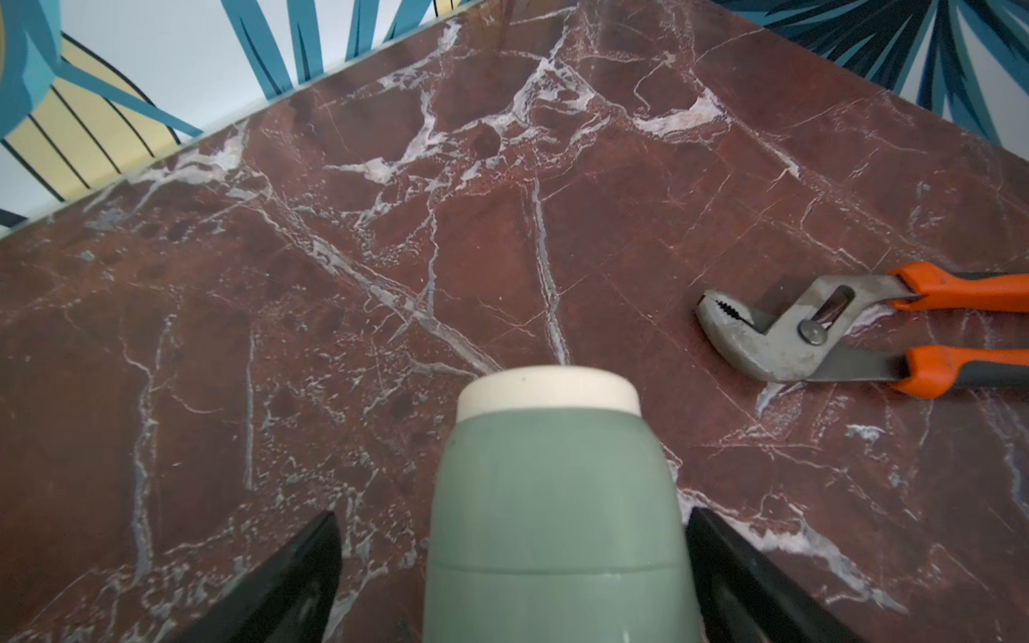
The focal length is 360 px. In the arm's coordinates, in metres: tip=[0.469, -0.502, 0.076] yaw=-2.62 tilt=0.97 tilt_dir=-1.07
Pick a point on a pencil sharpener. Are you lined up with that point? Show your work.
Pencil sharpener: at (557, 501)
Where the gripper would land, going straight down: (514, 522)
Offset right in the picture ≈ 0.007 m
Offset up in the picture ≈ 0.003 m
Picture right, in the arm's axes = (cos(yaw), sin(yaw)) = (cos(-2.62), sin(-2.62)) = (-0.867, -0.498)
Picture up, in the arm's axes = (-sin(yaw), cos(yaw)) = (0.498, -0.867)
Move = offset right × picture right + offset up × picture up = 0.007 × (-0.867, -0.498) + 0.003 × (0.498, -0.867) = (-0.005, -0.006) m
Goal = tip + move = (0.469, -0.502) + (-0.005, -0.006) = (0.464, -0.508) m
Length of the move = √((-0.005)² + (-0.006)²) = 0.008 m
Lined up (within 0.02 m)? 0.008 < 0.02, so yes
